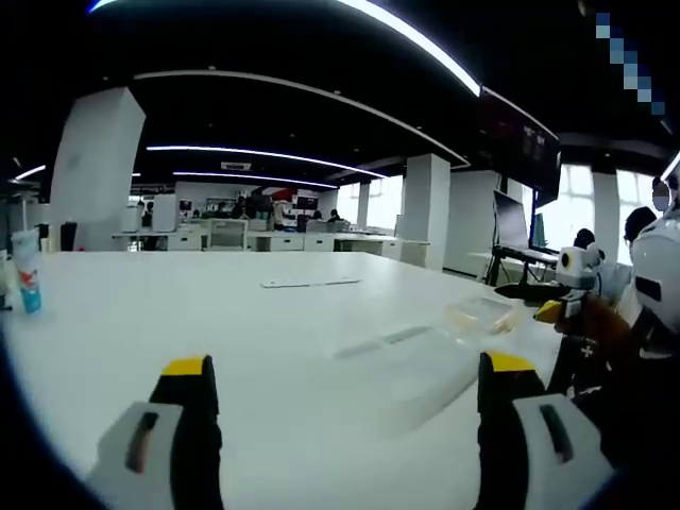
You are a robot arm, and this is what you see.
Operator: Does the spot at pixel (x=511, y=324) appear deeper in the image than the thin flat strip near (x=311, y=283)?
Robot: nope
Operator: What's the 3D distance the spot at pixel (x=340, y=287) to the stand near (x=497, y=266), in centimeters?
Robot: ~77.9 centimeters
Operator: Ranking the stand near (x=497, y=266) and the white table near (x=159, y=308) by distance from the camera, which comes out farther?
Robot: the stand
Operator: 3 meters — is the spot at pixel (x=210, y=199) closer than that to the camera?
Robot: nope
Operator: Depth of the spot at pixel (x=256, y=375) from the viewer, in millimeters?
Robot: ~215 millimeters
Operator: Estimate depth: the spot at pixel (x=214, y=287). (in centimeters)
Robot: ~49.0 centimeters
